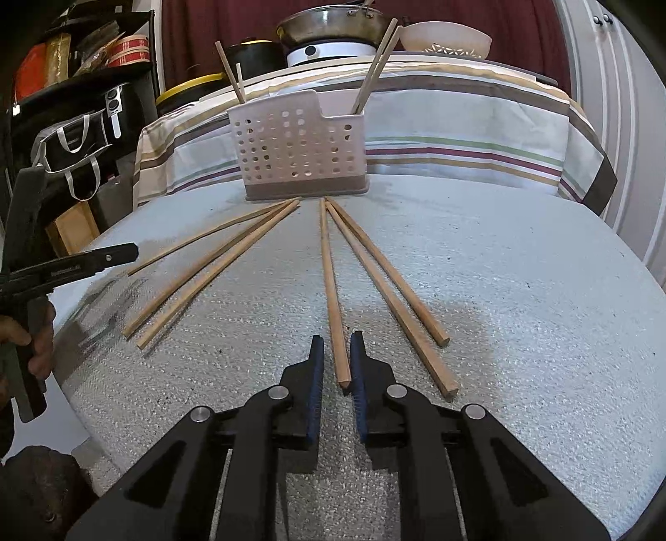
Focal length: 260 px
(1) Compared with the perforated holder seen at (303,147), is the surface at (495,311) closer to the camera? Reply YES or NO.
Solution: YES.
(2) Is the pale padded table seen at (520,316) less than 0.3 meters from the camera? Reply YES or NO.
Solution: YES.
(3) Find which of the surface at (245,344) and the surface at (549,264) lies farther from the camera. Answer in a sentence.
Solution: The surface at (549,264), it's more distant.
